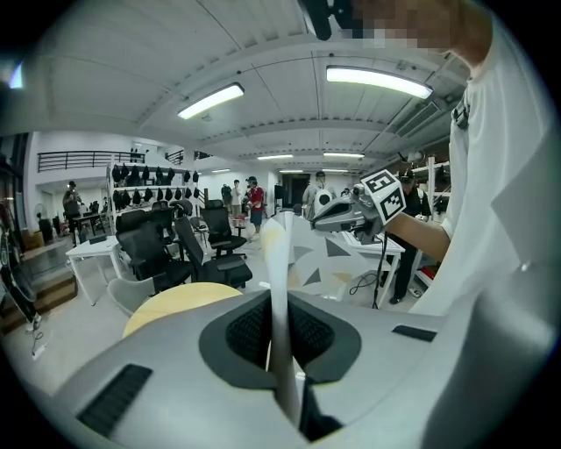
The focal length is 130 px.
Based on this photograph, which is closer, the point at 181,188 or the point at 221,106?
the point at 221,106

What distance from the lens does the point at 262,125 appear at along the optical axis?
9.000 feet

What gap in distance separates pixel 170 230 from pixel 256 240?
203.4 cm

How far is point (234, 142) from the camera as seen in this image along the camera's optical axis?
3.616 metres

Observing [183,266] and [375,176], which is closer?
[375,176]

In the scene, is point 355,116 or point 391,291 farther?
point 355,116

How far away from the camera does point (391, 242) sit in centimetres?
125.0

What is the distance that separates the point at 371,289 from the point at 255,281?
1.769 m

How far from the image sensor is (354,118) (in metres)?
2.112

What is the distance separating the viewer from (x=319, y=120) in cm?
239.8

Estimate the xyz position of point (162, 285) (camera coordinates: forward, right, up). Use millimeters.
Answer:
(798, -926, -485)

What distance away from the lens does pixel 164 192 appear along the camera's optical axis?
219.1cm

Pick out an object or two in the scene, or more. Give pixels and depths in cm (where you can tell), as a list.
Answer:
- cloth [279, 281]
- table [171, 305]: 45.5 cm

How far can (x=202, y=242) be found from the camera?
3146 millimetres

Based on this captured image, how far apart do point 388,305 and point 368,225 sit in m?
1.979

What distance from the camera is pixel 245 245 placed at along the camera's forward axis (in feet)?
10.302

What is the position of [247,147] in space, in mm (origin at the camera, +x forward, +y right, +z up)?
(4162, -1086, 2681)

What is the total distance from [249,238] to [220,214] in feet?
4.525
